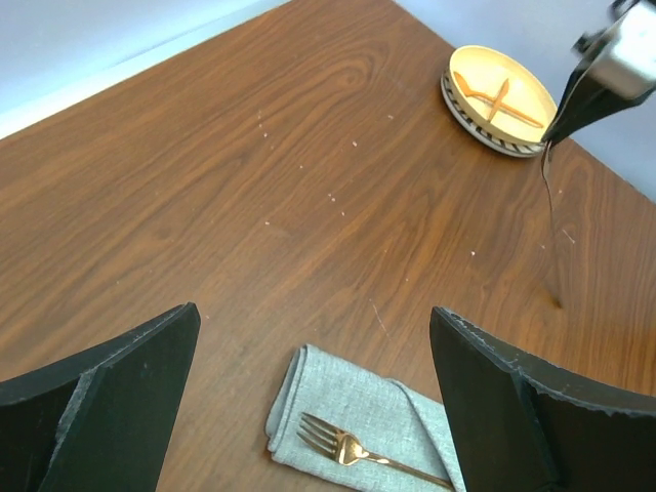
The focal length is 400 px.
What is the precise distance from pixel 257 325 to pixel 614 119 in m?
0.700

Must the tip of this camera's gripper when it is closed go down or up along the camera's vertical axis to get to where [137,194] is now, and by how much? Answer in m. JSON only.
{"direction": "up", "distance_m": 0.075}

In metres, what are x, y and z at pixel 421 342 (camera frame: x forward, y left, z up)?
(0.394, -0.086, -0.092)

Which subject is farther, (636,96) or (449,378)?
(636,96)

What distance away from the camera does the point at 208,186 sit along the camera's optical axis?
393mm

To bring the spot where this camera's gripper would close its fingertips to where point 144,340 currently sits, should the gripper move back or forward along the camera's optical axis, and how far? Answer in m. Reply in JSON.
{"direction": "back", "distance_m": 0.043}

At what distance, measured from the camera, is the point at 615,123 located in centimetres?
67.9

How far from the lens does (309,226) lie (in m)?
0.412

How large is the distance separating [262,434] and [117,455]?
0.236 metres

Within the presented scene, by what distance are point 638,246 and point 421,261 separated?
40.1 centimetres

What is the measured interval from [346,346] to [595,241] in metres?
0.429

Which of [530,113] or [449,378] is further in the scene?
[530,113]

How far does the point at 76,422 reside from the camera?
0.254 feet

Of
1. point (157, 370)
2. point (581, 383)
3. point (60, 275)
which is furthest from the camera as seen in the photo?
point (60, 275)

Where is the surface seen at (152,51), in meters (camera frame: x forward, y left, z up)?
(0.449, 0.207, 0.224)

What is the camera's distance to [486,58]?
2.119 feet

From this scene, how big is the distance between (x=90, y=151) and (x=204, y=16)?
254 millimetres

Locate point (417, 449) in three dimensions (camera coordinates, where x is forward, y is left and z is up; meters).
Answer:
(0.329, -0.069, -0.166)

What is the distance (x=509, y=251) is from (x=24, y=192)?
510 millimetres

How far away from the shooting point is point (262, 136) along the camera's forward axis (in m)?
0.447

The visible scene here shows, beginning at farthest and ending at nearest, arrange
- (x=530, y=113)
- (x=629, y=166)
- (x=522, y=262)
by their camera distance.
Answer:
1. (x=629, y=166)
2. (x=530, y=113)
3. (x=522, y=262)

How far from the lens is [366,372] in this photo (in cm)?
33.4

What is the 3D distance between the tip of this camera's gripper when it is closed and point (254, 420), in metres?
0.203

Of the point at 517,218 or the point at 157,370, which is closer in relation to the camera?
the point at 157,370

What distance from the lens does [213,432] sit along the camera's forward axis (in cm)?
29.7

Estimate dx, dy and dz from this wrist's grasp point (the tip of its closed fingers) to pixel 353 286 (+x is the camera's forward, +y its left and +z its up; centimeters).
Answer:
(24.9, -2.6, -1.2)

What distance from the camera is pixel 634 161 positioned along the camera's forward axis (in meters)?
0.700
